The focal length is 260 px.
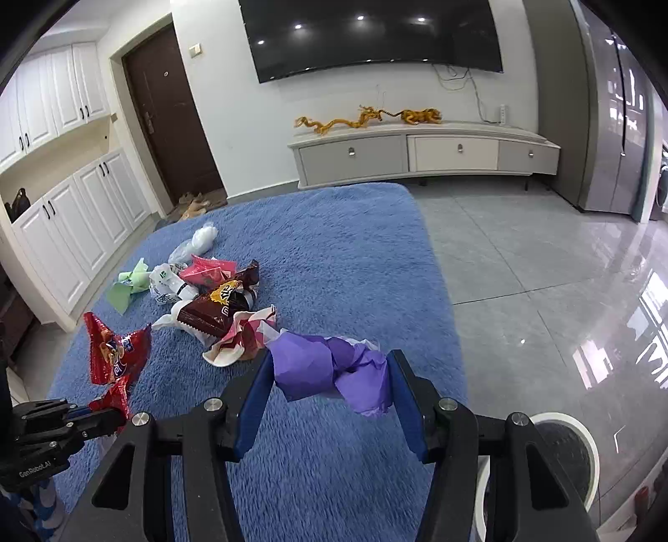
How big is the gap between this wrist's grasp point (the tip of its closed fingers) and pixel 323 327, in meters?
0.09

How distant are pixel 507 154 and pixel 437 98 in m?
0.55

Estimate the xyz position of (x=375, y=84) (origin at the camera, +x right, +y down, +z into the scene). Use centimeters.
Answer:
(27.0, -122.4, 113.5)

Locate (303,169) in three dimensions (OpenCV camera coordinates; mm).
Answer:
(-141, -667, 1292)

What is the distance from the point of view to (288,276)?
27.7cm

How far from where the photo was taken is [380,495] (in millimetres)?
114

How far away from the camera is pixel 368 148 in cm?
120.9

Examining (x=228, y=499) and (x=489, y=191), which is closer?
(x=228, y=499)

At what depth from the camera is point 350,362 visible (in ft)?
0.37

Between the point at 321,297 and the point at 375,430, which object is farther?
the point at 321,297

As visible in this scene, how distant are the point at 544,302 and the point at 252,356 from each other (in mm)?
962

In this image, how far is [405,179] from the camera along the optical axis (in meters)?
1.51

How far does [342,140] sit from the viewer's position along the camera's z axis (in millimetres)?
1178

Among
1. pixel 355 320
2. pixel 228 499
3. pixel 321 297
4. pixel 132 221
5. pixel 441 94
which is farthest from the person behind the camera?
pixel 132 221

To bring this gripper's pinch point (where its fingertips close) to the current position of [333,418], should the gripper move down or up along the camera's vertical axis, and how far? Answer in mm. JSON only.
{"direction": "down", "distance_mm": 51}

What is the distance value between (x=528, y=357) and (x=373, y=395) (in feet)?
2.46

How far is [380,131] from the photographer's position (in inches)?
44.89

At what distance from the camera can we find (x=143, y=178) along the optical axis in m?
1.84

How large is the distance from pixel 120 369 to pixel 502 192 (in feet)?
6.07

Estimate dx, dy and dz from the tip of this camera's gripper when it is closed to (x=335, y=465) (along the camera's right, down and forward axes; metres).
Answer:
(0.003, 0.074, 0.005)

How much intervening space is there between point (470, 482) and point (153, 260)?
523 millimetres

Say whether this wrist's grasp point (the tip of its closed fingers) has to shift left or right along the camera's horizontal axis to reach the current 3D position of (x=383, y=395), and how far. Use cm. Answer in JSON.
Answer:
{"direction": "right", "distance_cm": 2.2}

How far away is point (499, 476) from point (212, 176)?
2.62 meters

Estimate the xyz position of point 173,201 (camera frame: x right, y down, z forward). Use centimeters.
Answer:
(-166.8, -95.9, 226.3)

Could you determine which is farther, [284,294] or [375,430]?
[284,294]

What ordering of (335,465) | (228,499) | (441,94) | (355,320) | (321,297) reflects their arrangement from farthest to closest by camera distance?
(441,94)
(321,297)
(355,320)
(335,465)
(228,499)

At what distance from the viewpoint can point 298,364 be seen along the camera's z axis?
10.4cm
